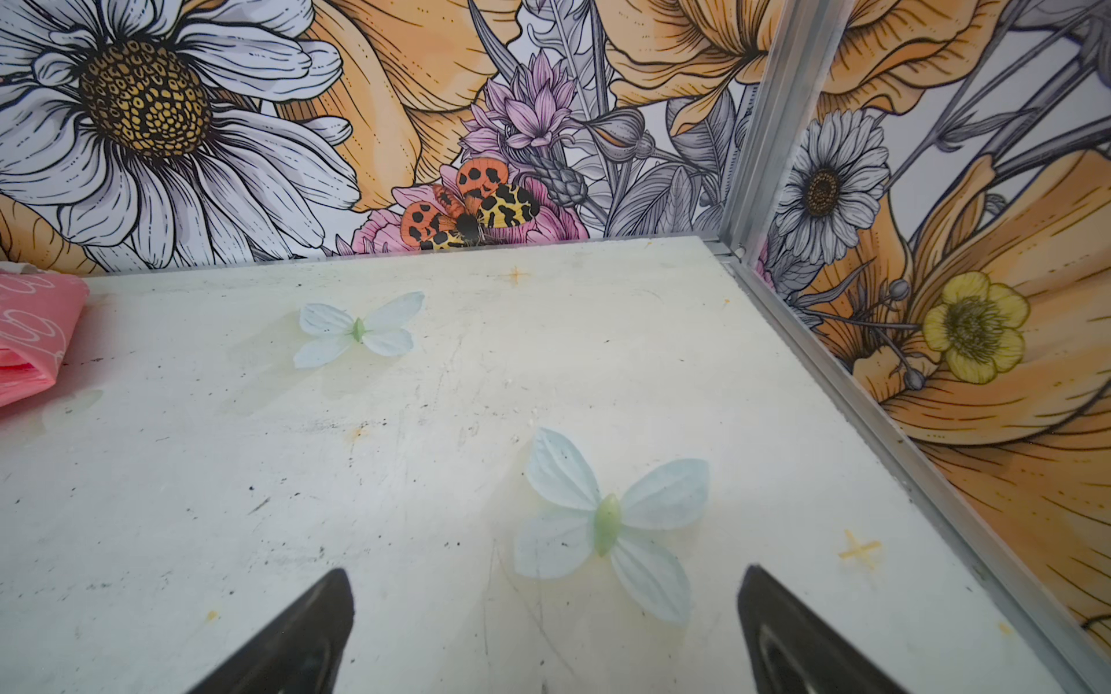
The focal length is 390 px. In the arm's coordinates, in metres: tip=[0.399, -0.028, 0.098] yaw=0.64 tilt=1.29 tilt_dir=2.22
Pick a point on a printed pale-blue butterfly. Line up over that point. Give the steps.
Printed pale-blue butterfly: at (606, 522)
Going straight down, the gripper lands at: (545, 679)
Gap right in the picture ≈ 0.032 m
Gap up in the picture ≈ 0.062 m
Picture right, in the arm's axes = (cos(yaw), sin(yaw)) = (cos(0.64), sin(0.64)) = (0.802, 0.597)
Picture up, in the arm's axes = (-sin(yaw), cos(yaw)) = (-0.597, 0.802)
Move = gap right · picture right + gap up · picture up = 0.032 · (0.802, 0.597) + 0.062 · (-0.597, 0.802) = (-0.011, 0.069) m
New position = tip + move = (0.399, -0.028) + (-0.011, 0.069) = (0.388, 0.041) m
Distance to move = √((-0.011)² + 0.069²) = 0.070 m
Already lined up (within 0.02 m)? 0.070 ≥ 0.02, so no
